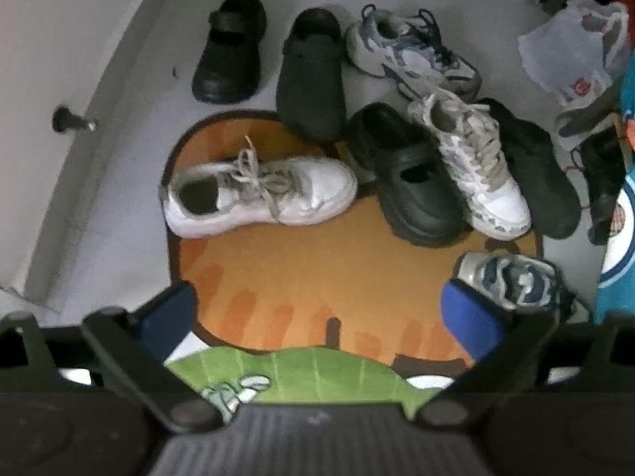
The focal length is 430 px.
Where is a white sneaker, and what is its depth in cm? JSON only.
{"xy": [208, 198], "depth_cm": 58.9}
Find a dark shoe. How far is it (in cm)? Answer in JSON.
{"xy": [227, 75], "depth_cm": 66.9}
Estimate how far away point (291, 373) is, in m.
0.580
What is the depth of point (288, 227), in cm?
65.7
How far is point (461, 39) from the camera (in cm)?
84.8
